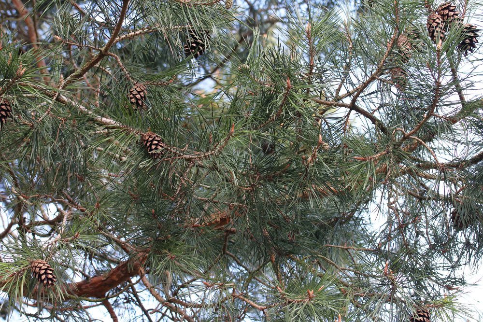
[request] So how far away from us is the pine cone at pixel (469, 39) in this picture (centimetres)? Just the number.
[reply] 121.9
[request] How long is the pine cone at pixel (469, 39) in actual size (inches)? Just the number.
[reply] 2.0
